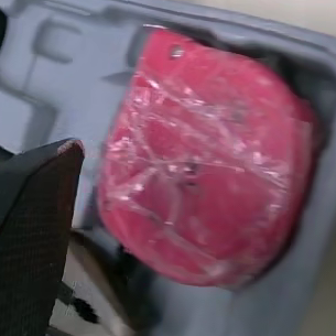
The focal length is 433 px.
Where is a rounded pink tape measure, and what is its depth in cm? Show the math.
Position in the image: (204, 173)
Edge pixels: (162, 275), (251, 58)
Size in the image = sqrt((251 - 162)^2 + (275 - 58)^2) = 235 px
Actual size ≈ 5.8 cm
Depth = focal length * actual size / size in the image = 433 * 5.8 / 235 = 10.7 cm
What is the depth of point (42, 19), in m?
0.167
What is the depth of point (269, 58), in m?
0.104
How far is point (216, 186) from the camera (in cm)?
10.3
